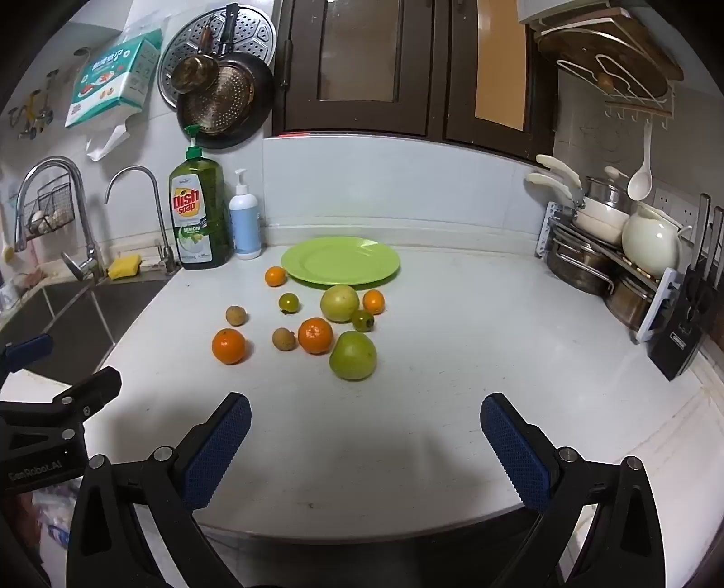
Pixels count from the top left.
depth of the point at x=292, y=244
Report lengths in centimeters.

61.0

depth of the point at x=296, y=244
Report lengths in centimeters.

61.1

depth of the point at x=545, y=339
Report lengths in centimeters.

36.5

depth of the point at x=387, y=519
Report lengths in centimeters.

16.8

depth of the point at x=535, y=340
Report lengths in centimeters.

36.3

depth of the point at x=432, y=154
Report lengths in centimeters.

53.5

